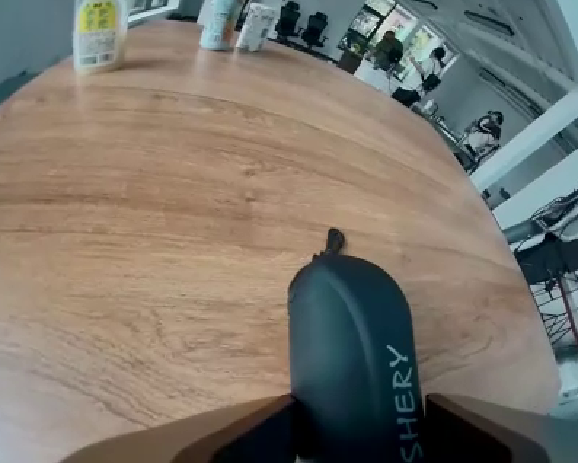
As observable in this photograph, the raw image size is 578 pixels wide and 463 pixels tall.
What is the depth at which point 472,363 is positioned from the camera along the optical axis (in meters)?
0.142

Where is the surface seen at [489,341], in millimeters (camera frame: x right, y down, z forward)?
(235, 123, 168)

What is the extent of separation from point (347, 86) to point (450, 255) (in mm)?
494

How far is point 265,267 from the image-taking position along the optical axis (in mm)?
151

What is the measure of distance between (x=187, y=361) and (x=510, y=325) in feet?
1.308

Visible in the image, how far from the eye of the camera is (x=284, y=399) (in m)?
0.090

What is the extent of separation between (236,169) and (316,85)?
0.348 m

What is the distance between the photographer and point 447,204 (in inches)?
13.07

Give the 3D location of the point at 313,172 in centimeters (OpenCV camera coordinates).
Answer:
(2.4, -6.2, 23.6)

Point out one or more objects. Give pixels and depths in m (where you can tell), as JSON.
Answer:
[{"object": "plastic bottle", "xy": [101, 16]}, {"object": "case", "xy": [357, 401], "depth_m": 0.072}]

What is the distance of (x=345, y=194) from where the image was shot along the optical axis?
23.1 cm

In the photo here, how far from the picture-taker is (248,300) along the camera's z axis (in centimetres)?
13.2

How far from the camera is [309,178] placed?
0.227 metres

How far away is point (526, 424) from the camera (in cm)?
2.6

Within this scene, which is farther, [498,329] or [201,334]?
[498,329]

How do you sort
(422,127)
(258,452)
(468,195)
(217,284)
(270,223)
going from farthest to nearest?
(422,127) > (468,195) > (270,223) > (217,284) > (258,452)

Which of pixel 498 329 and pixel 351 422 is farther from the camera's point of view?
pixel 498 329

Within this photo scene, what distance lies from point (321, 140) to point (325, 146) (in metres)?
0.011
